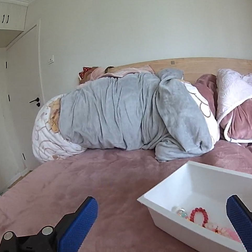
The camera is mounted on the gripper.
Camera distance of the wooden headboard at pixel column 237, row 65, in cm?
I'd estimate 101.1 cm.

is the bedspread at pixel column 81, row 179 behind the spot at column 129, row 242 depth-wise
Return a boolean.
true

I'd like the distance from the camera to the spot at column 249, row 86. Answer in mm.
It's about 665 mm away.

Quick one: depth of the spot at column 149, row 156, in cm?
Around 73.4 cm.

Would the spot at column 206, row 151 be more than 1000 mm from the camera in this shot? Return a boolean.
false

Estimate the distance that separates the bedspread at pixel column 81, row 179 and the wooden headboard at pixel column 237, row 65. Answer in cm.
That's roughly 135.3 cm.

